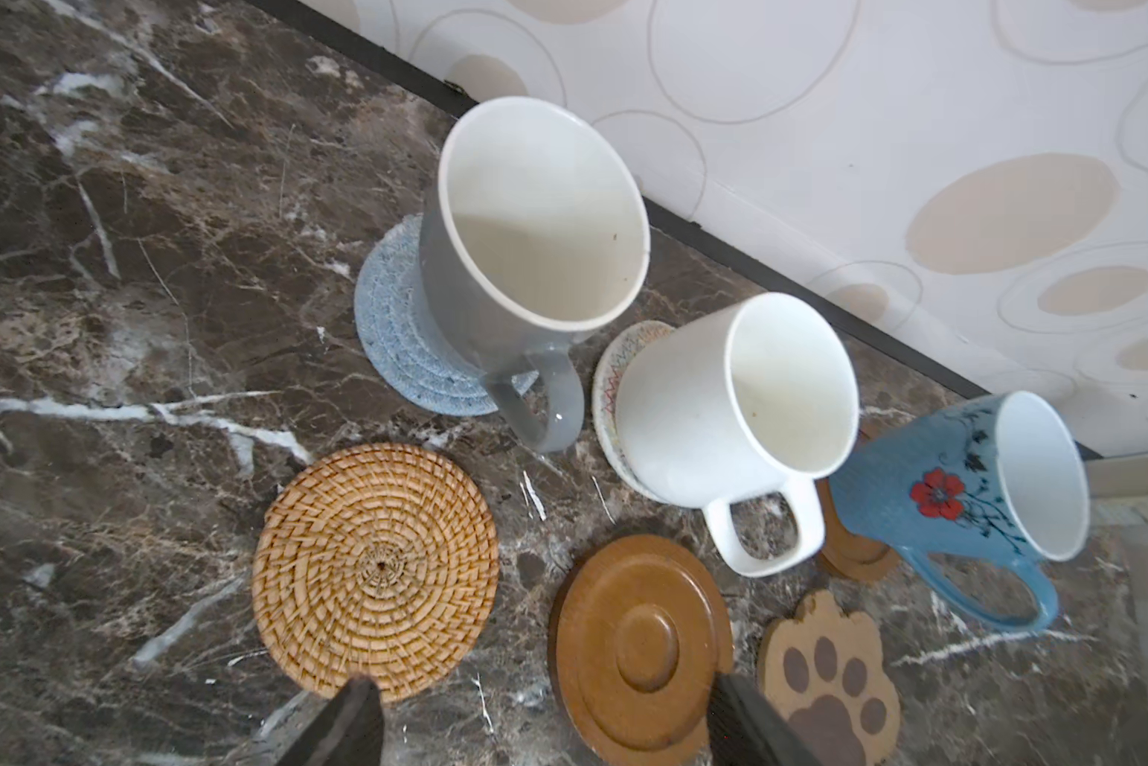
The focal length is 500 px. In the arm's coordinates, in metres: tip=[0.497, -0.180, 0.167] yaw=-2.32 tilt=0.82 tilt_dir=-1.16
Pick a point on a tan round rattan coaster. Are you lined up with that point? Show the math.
Tan round rattan coaster: at (374, 563)
Spot straight below the gripper: (409, 633)
Offset right in the image ~ -0.017 m
Offset up in the image ~ 0.028 m
Image right, in the arm's axes = (cos(yaw), sin(yaw)) = (cos(-2.32), sin(-2.32)) = (-0.681, -0.732)
Image up, in the arm's axes = (-sin(yaw), cos(yaw)) = (0.732, -0.681)
Move = offset right * image right + offset up * image up = -0.017 * (-0.681, -0.732) + 0.028 * (0.732, -0.681) = (0.032, -0.007) m
Target = tip + move = (0.497, -0.180) + (0.032, -0.007) = (0.529, -0.187) m
Distance to move = sqrt(0.032**2 + (-0.007)**2) = 0.033 m
Lined up (within 0.02 m)? 0.033 >= 0.02, so no
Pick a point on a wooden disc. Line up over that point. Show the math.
Wooden disc: at (642, 641)
Spot straight below the gripper: (409, 633)
Offset right in the image ~ 0.122 m
Offset up in the image ~ -0.009 m
Image right, in the arm's axes = (cos(yaw), sin(yaw)) = (cos(-2.32), sin(-2.32)) = (-0.681, -0.732)
Image up, in the arm's axes = (-sin(yaw), cos(yaw)) = (0.732, -0.681)
Move = offset right * image right + offset up * image up = 0.122 * (-0.681, -0.732) + (-0.009) * (0.732, -0.681) = (-0.090, -0.083) m
Target = tip + move = (0.497, -0.180) + (-0.090, -0.083) = (0.407, -0.263) m
Distance to move = sqrt((-0.090)**2 + (-0.083)**2) = 0.122 m
Lined up already (within 0.02 m)? 0.122 >= 0.02, so no
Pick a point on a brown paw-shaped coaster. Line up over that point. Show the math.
Brown paw-shaped coaster: at (826, 685)
Spot straight below the gripper: (409, 633)
Offset right in the image ~ 0.255 m
Offset up in the image ~ -0.040 m
Image right, in the arm's axes = (cos(yaw), sin(yaw)) = (cos(-2.32), sin(-2.32)) = (-0.681, -0.732)
Image up, in the arm's axes = (-sin(yaw), cos(yaw)) = (0.732, -0.681)
Move = offset right * image right + offset up * image up = 0.255 * (-0.681, -0.732) + (-0.040) * (0.732, -0.681) = (-0.203, -0.159) m
Target = tip + move = (0.497, -0.180) + (-0.203, -0.159) = (0.294, -0.339) m
Distance to move = sqrt((-0.203)**2 + (-0.159)**2) = 0.258 m
Lined up already (within 0.02 m)? 0.258 >= 0.02, so no
